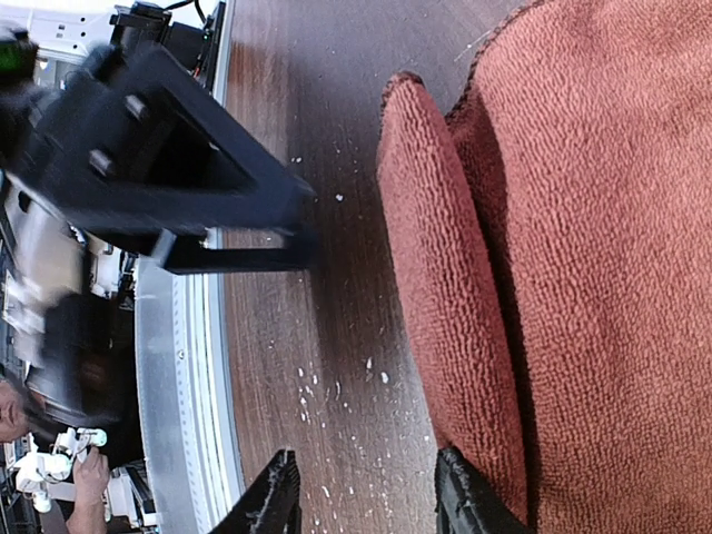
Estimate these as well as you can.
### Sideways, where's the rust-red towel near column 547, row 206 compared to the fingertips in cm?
3.9 centimeters to the right.

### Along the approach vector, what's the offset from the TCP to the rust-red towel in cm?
Approximately 1.0 centimeters.

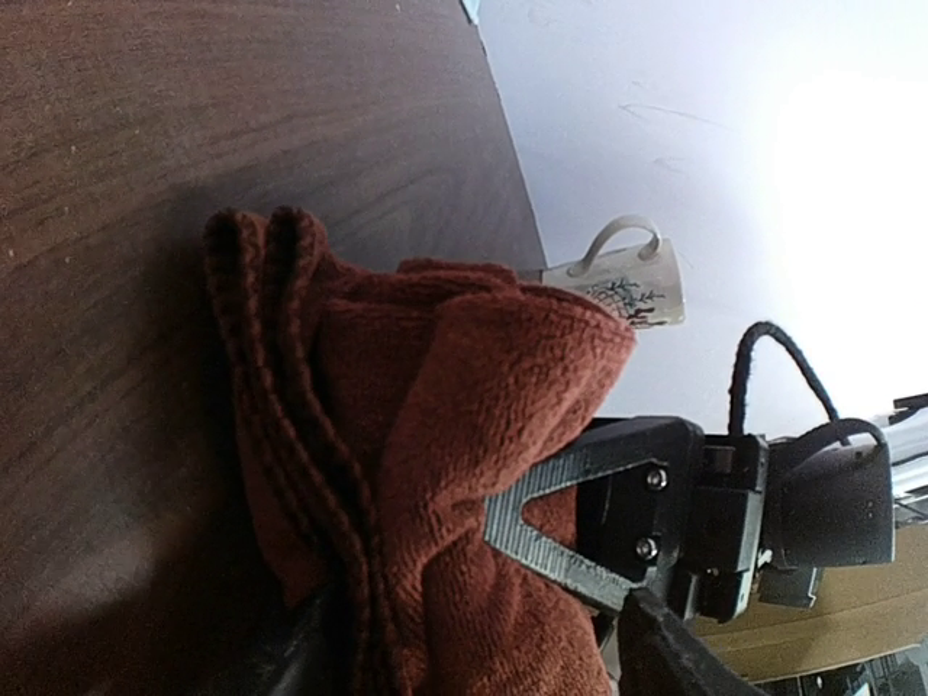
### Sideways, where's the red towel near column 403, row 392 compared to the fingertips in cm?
1.5 centimeters to the left.

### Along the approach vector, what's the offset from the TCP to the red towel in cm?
Approximately 2.0 centimeters.

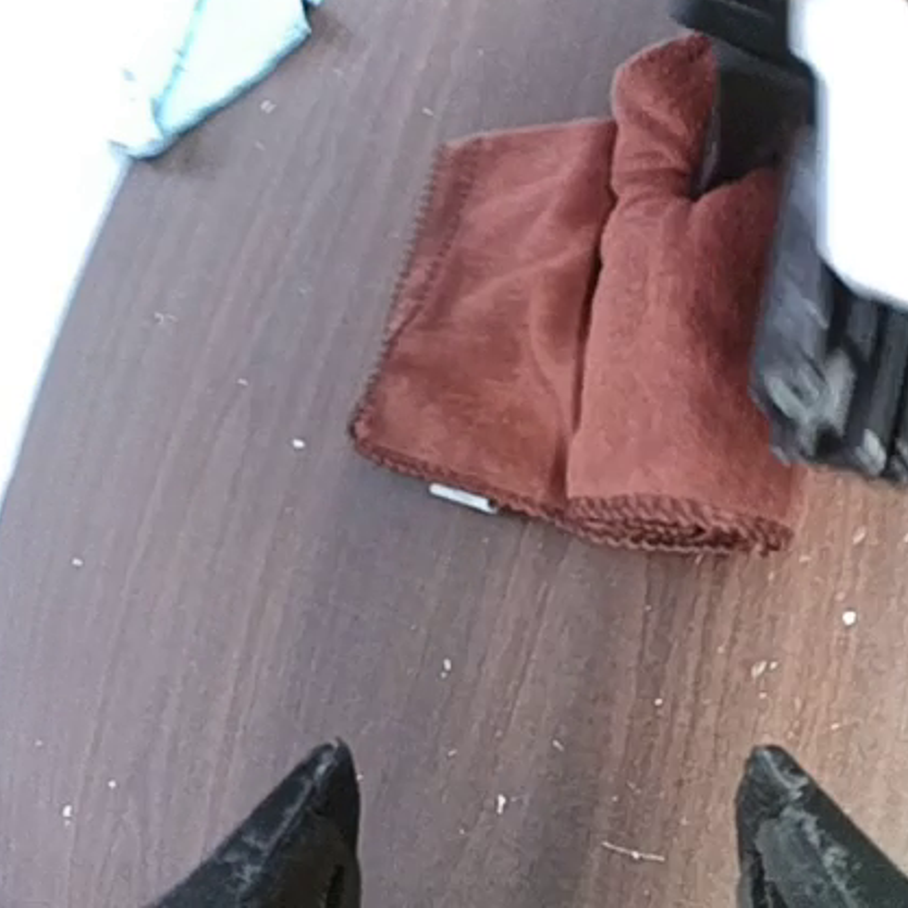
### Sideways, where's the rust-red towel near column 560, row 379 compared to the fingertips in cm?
0.4 centimeters to the right.

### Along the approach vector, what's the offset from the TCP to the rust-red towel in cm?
Approximately 14.8 centimeters.

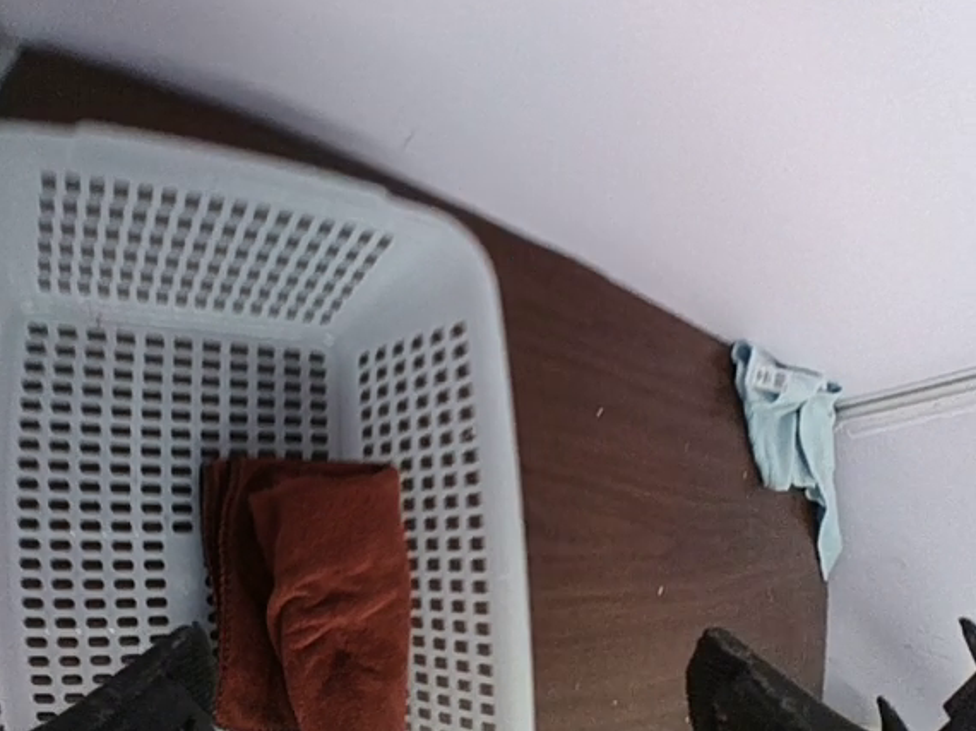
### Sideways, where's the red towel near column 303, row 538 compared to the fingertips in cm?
6.4 centimeters to the left.

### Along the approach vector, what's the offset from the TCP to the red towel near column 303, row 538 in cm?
Approximately 12.5 centimeters.

